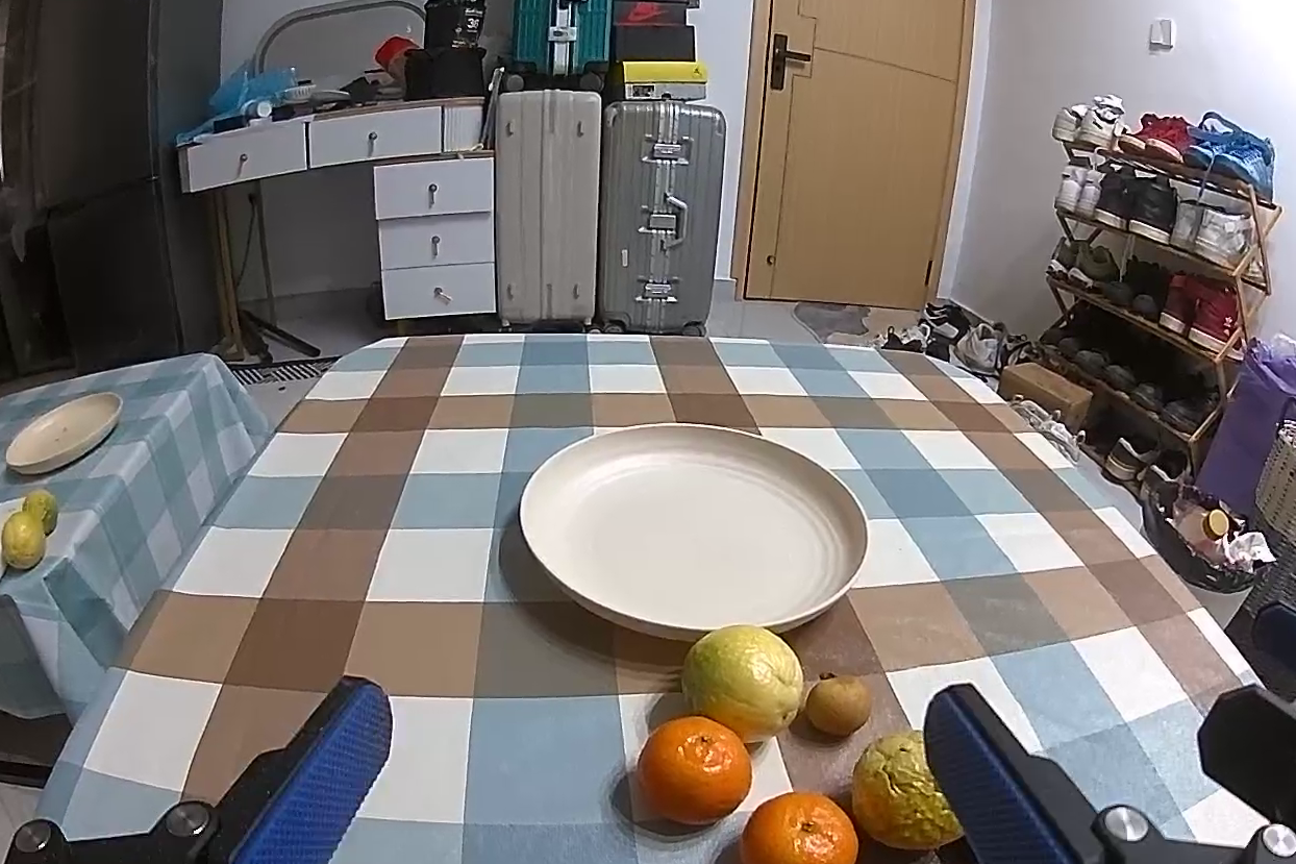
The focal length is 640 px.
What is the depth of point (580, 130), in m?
1.60
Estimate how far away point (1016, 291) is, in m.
2.20
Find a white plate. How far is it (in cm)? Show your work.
Pixel: (675, 528)
Endpoints: (523, 531), (867, 531)
Apparent size = 867 - 523 = 344 px
Real size ≈ 19.8 cm
Distance = focal length · real size / apparent size = 640 · 19.8 / 344 = 36.8 cm
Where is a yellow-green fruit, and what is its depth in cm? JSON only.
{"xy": [901, 807], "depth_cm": 19.8}
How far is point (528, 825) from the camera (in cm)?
22.3
